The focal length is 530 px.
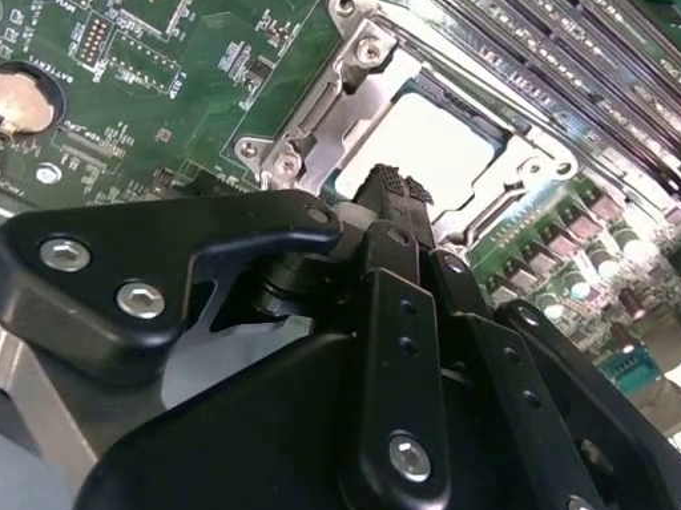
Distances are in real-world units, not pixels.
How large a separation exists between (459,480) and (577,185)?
14.6 centimetres

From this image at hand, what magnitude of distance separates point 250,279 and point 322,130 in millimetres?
74

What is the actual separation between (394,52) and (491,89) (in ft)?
0.11

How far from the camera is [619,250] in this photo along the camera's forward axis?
20.5 centimetres

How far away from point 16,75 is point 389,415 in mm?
151

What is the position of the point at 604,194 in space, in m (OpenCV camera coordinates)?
(0.096, -0.022, 0.187)

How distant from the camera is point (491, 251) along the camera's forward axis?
8.10 inches

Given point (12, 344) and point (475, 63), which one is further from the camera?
point (475, 63)

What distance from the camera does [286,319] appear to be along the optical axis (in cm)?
11.0

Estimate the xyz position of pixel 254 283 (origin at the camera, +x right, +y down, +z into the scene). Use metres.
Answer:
(-0.017, 0.006, 0.107)

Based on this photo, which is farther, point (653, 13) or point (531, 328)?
point (653, 13)

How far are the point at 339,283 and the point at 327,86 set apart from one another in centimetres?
7.2

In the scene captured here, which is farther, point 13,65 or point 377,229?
point 13,65

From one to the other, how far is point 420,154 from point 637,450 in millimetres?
108

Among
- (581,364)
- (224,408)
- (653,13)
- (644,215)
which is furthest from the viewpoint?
(644,215)

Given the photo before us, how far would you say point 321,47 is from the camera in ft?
0.51

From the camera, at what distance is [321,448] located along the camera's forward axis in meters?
0.07

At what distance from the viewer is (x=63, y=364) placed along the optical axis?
70mm

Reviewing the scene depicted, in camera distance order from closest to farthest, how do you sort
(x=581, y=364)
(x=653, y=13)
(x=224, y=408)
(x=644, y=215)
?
(x=224, y=408) → (x=581, y=364) → (x=653, y=13) → (x=644, y=215)

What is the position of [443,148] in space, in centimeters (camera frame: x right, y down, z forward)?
(3.3, -3.5, 16.8)

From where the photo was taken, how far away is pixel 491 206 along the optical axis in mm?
187

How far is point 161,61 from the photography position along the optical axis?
6.19 inches

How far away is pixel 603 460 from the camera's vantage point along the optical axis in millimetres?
92
